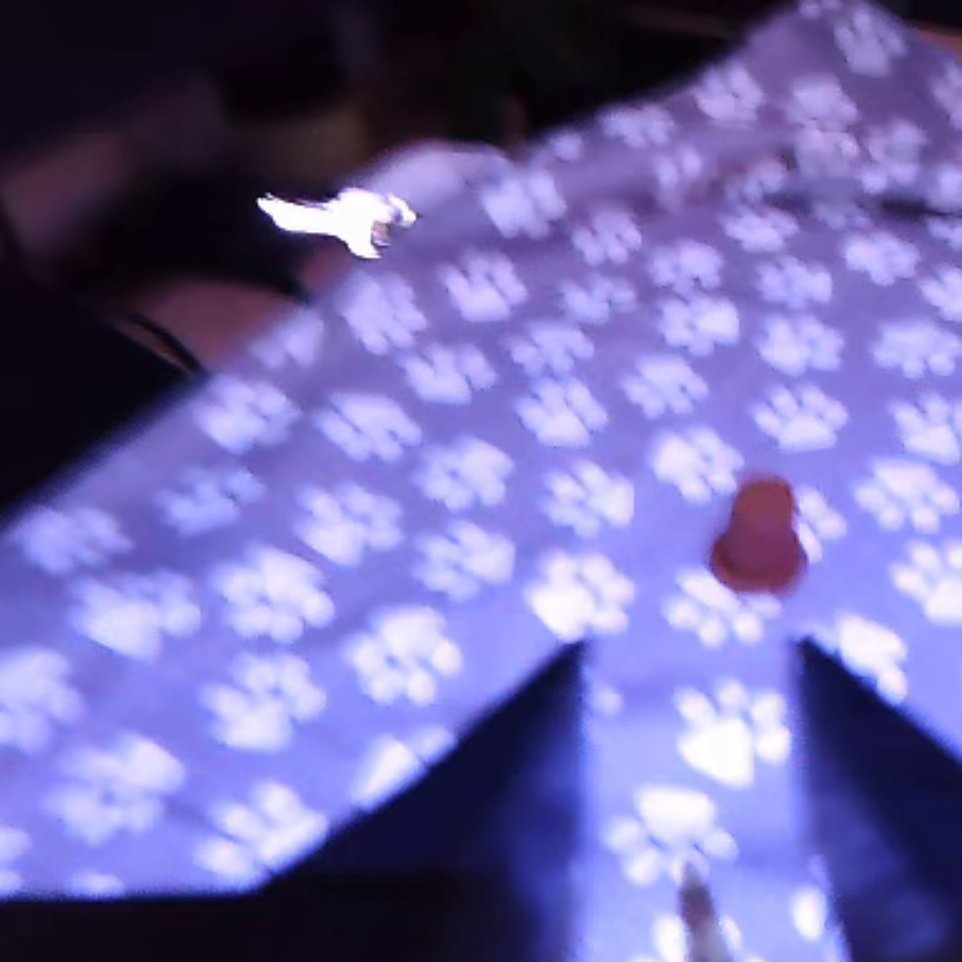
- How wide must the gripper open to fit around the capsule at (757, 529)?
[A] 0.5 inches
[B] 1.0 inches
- B
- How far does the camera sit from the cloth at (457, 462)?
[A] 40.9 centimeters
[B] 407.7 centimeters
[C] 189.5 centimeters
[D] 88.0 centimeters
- A
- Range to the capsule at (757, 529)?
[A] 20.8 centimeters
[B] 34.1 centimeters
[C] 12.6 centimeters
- B
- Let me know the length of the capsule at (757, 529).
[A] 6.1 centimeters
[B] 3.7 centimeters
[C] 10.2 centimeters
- B
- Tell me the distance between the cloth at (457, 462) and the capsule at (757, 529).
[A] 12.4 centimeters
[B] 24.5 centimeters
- A
